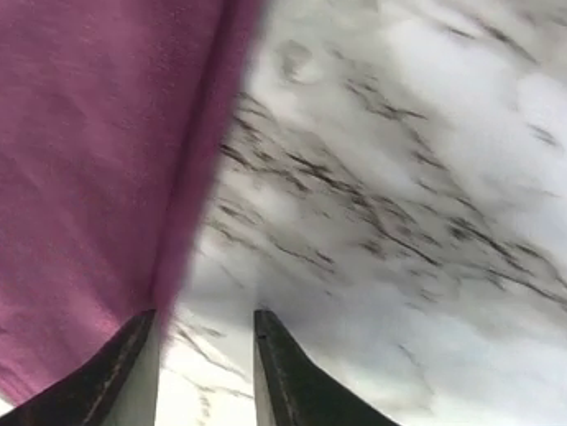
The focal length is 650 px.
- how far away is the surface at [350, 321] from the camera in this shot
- 13.9 centimetres
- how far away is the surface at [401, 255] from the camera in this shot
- 12.2 centimetres
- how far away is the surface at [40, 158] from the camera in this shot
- 13.6 centimetres
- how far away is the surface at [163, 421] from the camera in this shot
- 20.3 centimetres
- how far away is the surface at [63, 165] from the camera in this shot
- 13.5 centimetres
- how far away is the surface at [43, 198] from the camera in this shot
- 14.5 centimetres
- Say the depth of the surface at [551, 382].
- 13.0 centimetres
